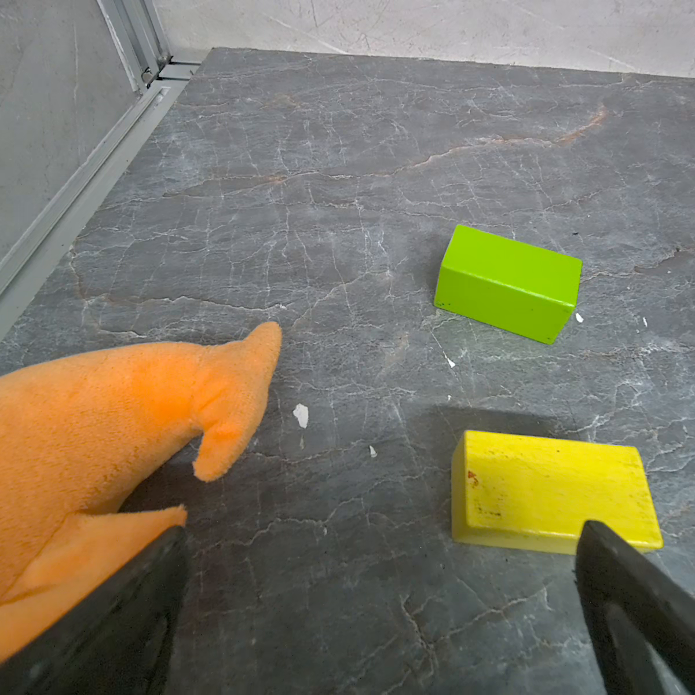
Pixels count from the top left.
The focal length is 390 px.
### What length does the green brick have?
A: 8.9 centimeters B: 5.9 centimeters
B

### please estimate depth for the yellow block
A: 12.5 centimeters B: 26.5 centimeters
A

